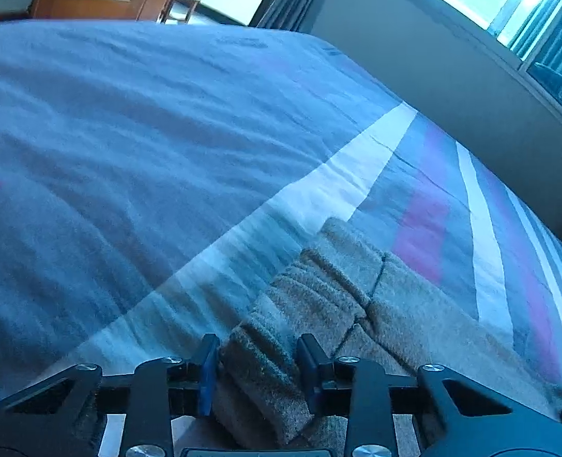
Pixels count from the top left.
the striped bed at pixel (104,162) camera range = 22 cm.
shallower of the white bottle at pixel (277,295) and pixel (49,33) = No white bottle visible.
